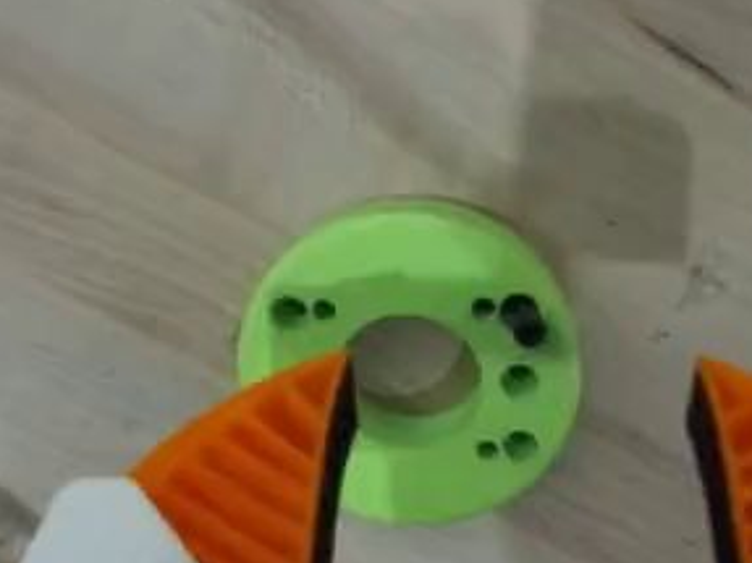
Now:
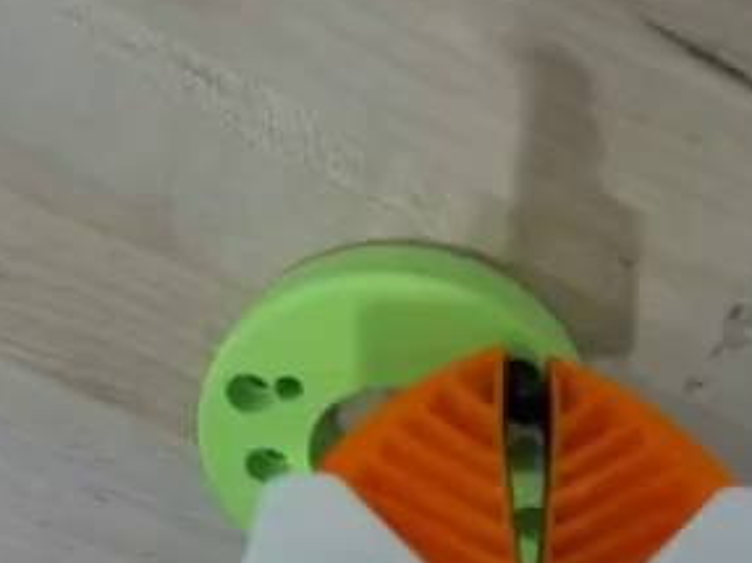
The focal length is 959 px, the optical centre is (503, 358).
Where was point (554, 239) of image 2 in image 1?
[551, 200]
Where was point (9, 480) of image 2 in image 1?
[45, 407]
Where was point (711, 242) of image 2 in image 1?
[679, 208]
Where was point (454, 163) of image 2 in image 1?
[473, 131]
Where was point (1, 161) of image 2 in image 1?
[86, 109]
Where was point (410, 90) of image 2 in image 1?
[442, 67]
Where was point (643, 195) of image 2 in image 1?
[626, 165]
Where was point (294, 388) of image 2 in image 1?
[326, 314]
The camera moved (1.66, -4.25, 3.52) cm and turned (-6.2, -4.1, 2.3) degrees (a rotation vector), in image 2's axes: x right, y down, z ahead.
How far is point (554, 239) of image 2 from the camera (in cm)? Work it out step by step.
Match in image 1: (551, 200)
Lens distortion: small
Without the rotation = (551, 200) rotated by (6.2, 4.1, -2.3) degrees = (614, 86)
Shift in y = 86 - 239 = -153 px
Pixels from centre = 86 - 358 = -272 px
Depth = (focal length * move down - pixels from centre * move ahead) / shift = (959 * (-4.25) - (-272) * 3.52) / (-153) = (-4075.75 - (-957.44)) / (-153) = -3118.31 / (-153) = 20.4 cm
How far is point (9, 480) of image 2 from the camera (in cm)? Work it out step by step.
Match in image 1: (45, 407)
Lens distortion: small
Without the rotation = (45, 407) rotated by (6.2, 4.1, -2.3) degrees = (127, 320)
Shift in y = 320 - 480 = -160 px
Pixels from centre = 320 - 358 = -38 px
Depth = (focal length * move down - pixels from centre * move ahead) / shift = (959 * (-4.25) - (-38) * 3.52) / (-160) = (-4075.75 - (-133.76)) / (-160) = -3941.99 / (-160) = 24.6 cm
